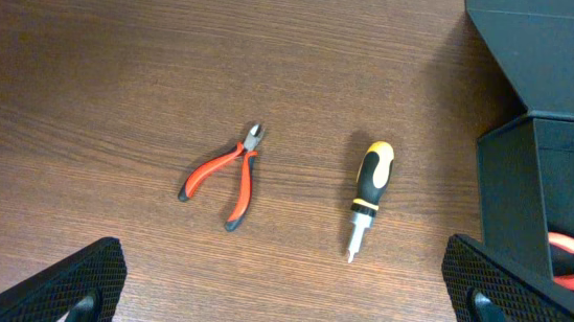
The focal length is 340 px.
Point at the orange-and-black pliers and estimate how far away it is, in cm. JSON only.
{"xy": [245, 148], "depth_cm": 35.0}
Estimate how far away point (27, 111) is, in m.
0.368
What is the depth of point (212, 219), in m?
0.338
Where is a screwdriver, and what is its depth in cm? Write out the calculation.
Pixel: (374, 171)
Edge pixels: (348, 252), (385, 142)
Apparent size = √((385 − 348)² + (252 − 142)²) = 116 px
True size ≈ 11.2 cm
Depth = focal length × true size ÷ apparent size = 340 × 11.2 ÷ 116 = 32.8 cm
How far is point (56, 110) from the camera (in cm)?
36.9
